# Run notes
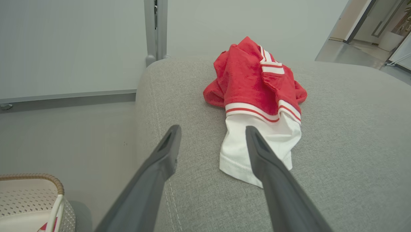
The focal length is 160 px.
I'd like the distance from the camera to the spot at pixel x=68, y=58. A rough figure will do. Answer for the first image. 57 cm or so.
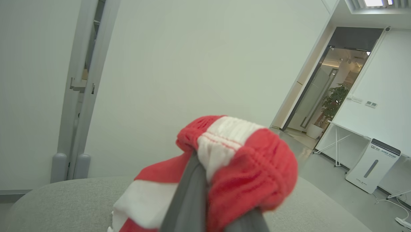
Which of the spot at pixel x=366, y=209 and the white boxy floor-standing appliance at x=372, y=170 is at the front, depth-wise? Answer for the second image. The spot at pixel x=366, y=209 is nearer the lens.
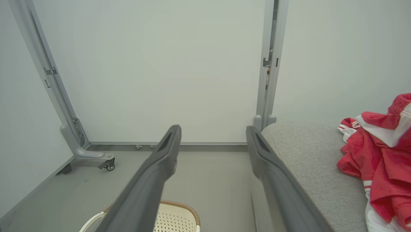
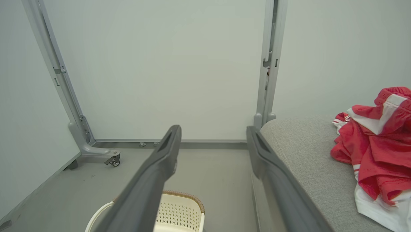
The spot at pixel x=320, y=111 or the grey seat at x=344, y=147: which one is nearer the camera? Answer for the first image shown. Going with the grey seat at x=344, y=147.
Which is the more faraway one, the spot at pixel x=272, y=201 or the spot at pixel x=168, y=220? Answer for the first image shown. The more distant is the spot at pixel x=168, y=220.
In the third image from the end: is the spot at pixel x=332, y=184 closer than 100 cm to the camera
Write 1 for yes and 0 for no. 0
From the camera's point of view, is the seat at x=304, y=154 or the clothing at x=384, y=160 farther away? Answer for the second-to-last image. The seat is deeper.
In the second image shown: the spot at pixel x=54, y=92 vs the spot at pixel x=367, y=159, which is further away It would be the spot at pixel x=367, y=159.
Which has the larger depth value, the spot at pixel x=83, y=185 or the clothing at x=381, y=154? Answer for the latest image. Farther: the spot at pixel x=83, y=185
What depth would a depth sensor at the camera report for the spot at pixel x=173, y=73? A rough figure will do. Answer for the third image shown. Approximately 73 cm.
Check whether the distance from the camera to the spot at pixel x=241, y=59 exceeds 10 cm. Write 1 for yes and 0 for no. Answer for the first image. 1
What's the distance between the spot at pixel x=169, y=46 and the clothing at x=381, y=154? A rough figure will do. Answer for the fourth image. It's about 74 cm.
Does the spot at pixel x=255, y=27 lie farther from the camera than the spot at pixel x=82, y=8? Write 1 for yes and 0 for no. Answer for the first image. 1
